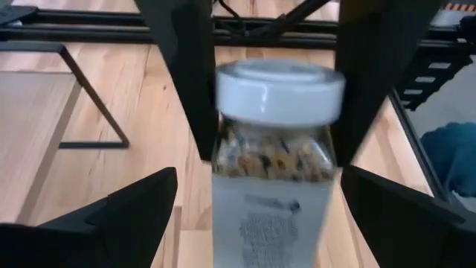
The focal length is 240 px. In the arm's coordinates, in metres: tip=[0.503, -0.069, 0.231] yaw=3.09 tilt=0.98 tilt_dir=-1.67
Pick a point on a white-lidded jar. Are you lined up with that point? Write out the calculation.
White-lidded jar: pixel (277, 149)
Going straight down, the gripper lands at: (262, 178)
Error right in the picture ≈ -0.001 m
Error up in the picture ≈ -0.008 m (as if seen from straight overhead; perspective puts the point's pixel above the landing spot)
Picture right, in the arm's axes = (cos(yaw), sin(yaw)) = (cos(3.09), sin(3.09)) = (-0.999, 0.052)
Picture up, in the arm's axes = (-sin(yaw), cos(yaw)) = (-0.052, -0.999)
Move = error right × picture right + error up × picture up = -0.001 × (-0.999, 0.052) + (-0.008) × (-0.052, -0.999) = (0.001, 0.008) m
Goal = tip + move = (0.503, -0.069) + (0.001, 0.008) = (0.504, -0.061) m
Distance to move = √(0.001² + 0.008²) = 0.008 m
Lined up (within 0.02 m)? 0.008 < 0.02, so yes
